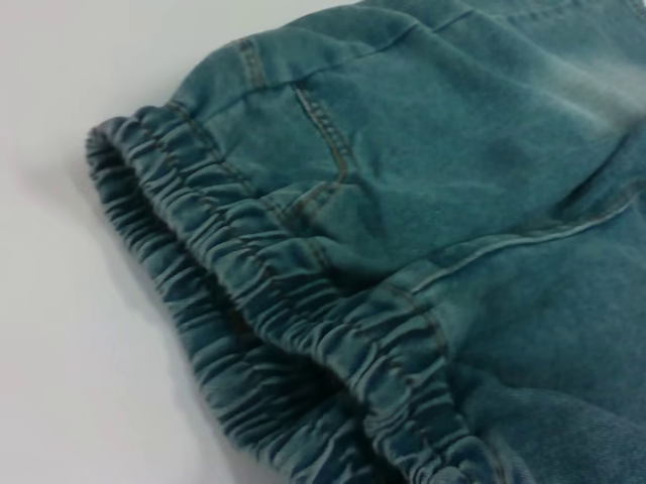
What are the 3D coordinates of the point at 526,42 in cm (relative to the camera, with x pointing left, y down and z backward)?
(-13.6, -13.2, -40.3)

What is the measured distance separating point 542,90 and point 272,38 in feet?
0.565

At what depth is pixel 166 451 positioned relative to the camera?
19.7cm

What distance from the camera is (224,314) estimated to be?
21.9 cm

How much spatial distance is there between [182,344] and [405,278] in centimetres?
8.6

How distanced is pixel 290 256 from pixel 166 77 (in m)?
0.139

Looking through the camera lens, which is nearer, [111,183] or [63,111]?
[111,183]

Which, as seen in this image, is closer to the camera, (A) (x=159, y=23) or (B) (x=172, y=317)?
(B) (x=172, y=317)

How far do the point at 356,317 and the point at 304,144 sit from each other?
110 mm

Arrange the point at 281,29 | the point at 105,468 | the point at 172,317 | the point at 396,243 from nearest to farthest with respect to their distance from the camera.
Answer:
the point at 105,468 < the point at 172,317 < the point at 396,243 < the point at 281,29

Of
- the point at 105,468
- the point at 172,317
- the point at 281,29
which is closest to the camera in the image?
the point at 105,468

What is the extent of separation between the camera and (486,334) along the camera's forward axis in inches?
9.51

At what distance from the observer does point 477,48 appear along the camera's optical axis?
1.267 ft

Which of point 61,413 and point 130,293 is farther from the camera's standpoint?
point 130,293

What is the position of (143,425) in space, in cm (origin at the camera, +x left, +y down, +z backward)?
(5.6, 5.8, -20.0)

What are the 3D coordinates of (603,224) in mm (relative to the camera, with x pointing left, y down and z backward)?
(-139, -10, -300)

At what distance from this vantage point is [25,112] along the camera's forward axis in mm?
267

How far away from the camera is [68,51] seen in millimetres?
297

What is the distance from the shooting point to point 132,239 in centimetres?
23.1

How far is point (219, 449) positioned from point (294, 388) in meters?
0.031

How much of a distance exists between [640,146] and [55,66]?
295 millimetres

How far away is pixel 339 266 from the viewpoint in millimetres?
230

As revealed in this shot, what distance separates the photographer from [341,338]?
199 millimetres
